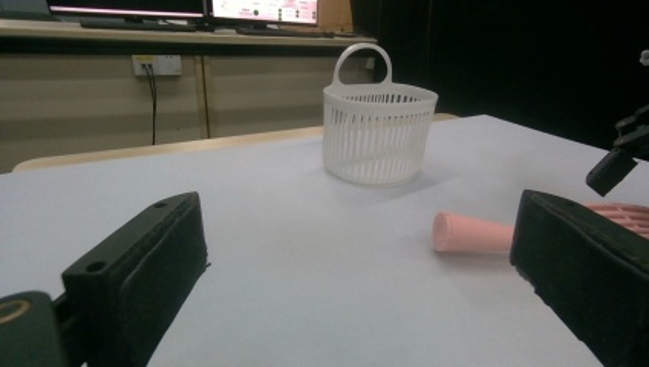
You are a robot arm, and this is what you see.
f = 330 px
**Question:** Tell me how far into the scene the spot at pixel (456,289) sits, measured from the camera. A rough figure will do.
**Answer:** I'd estimate 24 cm.

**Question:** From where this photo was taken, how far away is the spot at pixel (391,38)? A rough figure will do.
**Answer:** Approximately 142 cm.

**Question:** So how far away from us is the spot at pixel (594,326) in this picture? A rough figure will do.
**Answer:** It's 7 cm away.

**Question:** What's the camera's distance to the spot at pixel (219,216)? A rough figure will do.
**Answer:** Roughly 30 cm from the viewpoint.

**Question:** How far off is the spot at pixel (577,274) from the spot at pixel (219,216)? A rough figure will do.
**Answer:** I'd say 27 cm.

